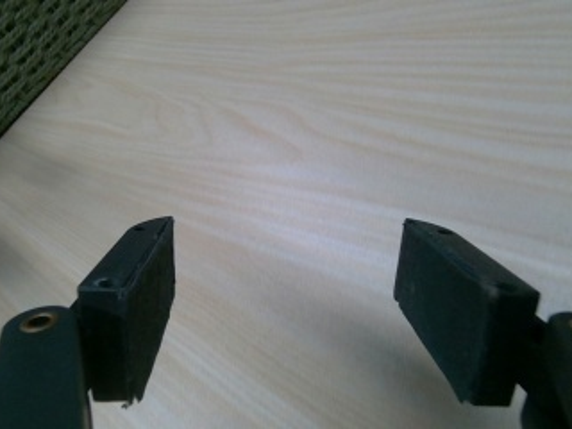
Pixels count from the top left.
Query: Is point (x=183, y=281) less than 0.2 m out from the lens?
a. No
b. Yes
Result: b. Yes
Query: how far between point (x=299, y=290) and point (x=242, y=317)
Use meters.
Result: 0.025 m.
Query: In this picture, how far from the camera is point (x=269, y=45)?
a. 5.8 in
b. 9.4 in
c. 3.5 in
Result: b. 9.4 in
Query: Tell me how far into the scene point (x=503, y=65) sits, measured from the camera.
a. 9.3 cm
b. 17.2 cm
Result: b. 17.2 cm
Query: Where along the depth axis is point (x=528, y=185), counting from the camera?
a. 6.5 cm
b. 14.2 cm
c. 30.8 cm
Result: b. 14.2 cm
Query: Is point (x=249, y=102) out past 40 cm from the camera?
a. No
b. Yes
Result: a. No
